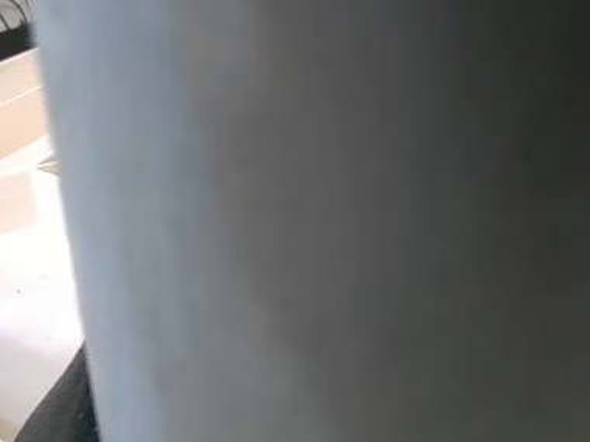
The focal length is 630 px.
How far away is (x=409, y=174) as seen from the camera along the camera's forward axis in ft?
0.26

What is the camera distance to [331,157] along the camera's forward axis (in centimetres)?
7.8

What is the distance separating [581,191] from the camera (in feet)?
0.26

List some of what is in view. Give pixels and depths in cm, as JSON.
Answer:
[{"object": "leg", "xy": [374, 163], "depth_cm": 7.7}]

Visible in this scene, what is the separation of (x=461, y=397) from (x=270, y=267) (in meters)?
0.03

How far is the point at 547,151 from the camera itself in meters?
0.08

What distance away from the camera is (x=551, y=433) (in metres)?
0.09

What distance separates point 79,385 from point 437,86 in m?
0.06

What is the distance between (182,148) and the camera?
80 mm

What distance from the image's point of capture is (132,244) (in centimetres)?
8.6

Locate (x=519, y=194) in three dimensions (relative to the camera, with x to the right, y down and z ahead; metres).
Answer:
(0.027, -0.003, 0.079)

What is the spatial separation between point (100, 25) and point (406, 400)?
0.07 meters

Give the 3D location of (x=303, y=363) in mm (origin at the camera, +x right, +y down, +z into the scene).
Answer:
(1, 19, 88)

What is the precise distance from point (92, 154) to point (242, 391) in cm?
3.9

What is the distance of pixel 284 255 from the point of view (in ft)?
0.27
